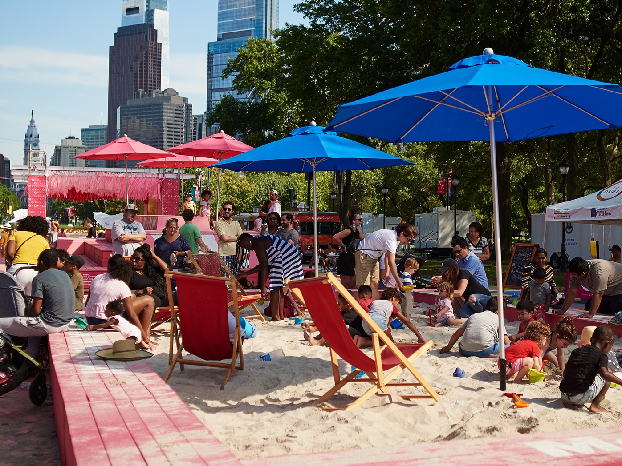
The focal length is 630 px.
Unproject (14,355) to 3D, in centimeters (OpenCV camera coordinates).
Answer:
(-246, 102, 539)

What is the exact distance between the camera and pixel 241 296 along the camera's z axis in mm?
8755

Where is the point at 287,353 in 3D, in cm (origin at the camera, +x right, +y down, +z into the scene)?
(-23, 121, 637)

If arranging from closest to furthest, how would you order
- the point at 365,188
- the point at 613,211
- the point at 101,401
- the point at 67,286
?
the point at 101,401, the point at 67,286, the point at 613,211, the point at 365,188

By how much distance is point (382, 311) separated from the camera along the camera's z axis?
591 cm

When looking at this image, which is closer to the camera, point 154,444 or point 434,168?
point 154,444

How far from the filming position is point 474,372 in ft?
18.7

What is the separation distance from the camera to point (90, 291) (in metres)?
6.85

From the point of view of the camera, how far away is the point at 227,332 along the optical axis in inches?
208

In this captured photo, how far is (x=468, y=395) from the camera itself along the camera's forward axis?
4.84m

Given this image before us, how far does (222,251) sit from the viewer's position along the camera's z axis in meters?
11.2

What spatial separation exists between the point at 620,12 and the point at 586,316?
44.9ft

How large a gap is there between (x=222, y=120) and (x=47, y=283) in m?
34.7

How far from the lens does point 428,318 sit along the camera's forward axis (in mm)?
8973

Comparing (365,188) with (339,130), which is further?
(365,188)

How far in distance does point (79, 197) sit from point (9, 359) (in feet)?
54.5

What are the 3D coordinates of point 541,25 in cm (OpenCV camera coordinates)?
(595, -539, 1599)

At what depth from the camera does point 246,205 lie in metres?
62.3

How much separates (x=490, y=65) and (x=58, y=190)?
717 inches

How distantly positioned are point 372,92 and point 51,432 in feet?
64.2

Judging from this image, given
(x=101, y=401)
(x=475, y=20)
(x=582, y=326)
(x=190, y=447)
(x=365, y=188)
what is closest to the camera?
(x=190, y=447)

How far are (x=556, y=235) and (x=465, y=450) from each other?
79.3ft

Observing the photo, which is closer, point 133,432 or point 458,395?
point 133,432
